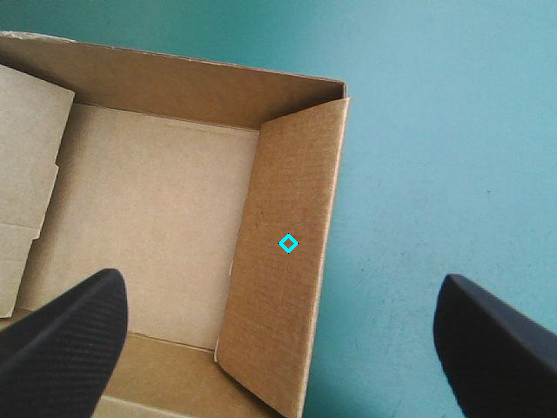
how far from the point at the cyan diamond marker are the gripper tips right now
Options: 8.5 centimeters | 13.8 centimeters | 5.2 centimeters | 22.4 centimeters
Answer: 13.8 centimeters
